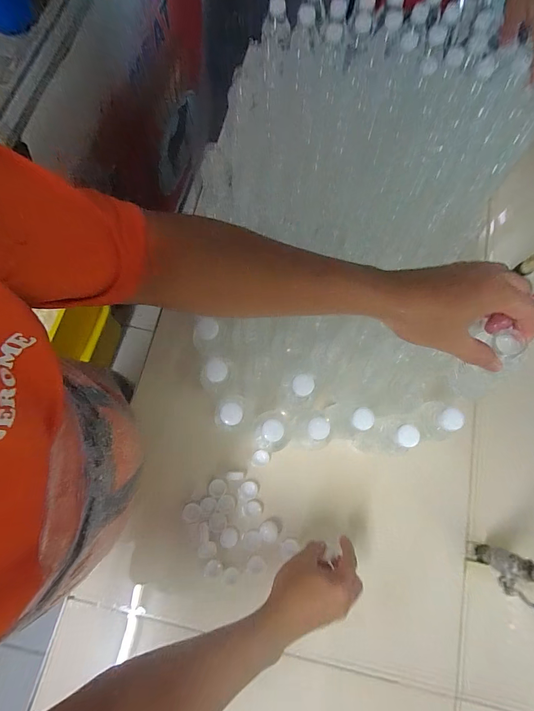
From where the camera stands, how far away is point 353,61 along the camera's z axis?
604 millimetres

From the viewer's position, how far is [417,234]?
501mm

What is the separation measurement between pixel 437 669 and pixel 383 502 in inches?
8.89

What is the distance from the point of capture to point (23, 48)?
810 millimetres

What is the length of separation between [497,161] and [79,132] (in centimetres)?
113.1

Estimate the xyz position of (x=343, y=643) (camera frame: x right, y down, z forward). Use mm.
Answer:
(116, 436, 498)

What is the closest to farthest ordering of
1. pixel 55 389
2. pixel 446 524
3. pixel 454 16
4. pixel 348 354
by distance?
pixel 55 389 → pixel 348 354 → pixel 446 524 → pixel 454 16

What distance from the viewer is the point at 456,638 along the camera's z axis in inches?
19.05

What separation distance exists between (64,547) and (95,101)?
3.636 ft

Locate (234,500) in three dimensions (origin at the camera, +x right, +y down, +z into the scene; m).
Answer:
(-0.054, 0.241, 0.548)

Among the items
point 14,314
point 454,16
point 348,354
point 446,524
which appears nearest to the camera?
point 14,314

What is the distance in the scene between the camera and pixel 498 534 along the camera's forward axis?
0.544m

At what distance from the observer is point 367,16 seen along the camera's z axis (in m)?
0.597

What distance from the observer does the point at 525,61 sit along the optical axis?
58.4 centimetres

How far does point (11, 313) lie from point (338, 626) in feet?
1.976

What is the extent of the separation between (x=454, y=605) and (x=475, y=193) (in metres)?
0.641

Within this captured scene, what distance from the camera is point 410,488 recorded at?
55.9cm

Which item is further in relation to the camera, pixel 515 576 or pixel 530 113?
pixel 530 113

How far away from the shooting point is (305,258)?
310 mm

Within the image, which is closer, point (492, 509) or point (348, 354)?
point (348, 354)

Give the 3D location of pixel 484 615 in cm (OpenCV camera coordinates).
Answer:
(39.5, 47.3, 59.8)

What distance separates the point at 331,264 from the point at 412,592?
20.90 inches

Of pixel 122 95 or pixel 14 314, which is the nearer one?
pixel 14 314
